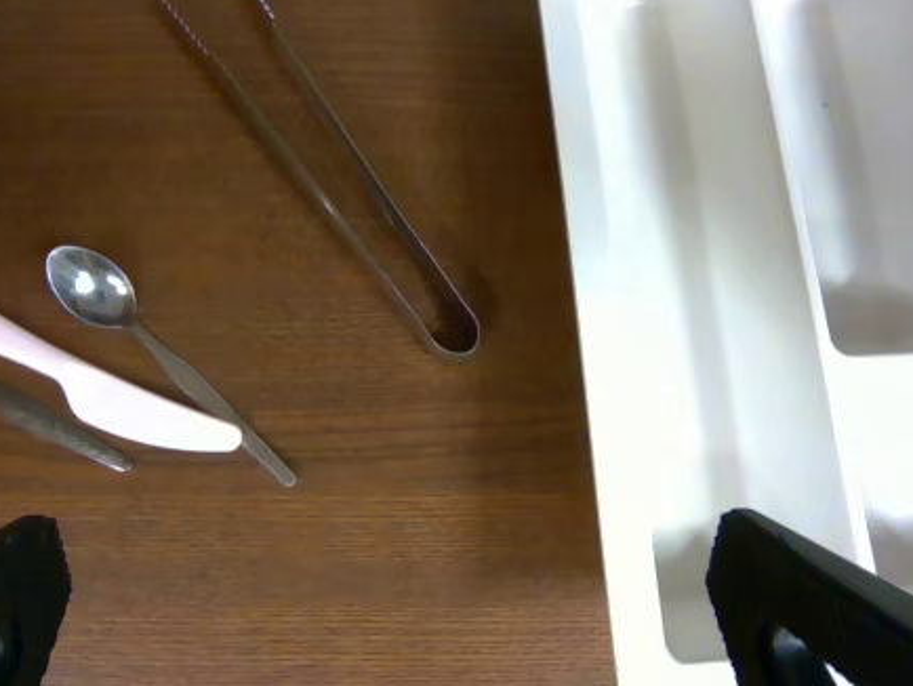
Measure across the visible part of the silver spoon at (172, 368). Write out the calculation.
Actual size ~ 13.9 cm
Edges: (53, 249), (290, 485)
Apparent size = sqrt((290 - 53)**2 + (485 - 249)**2) = 334 px
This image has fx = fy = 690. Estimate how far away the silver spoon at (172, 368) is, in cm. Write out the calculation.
Depth = focal length * actual size / apparent size = 690 * 13.9 / 334 = 28.7 cm
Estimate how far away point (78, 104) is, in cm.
32.1
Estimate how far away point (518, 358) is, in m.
0.299
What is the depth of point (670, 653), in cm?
22.8
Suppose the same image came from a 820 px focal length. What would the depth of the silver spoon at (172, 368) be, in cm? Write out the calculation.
Depth = focal length * actual size / apparent size = 820 * 13.9 / 334 = 34.1 cm
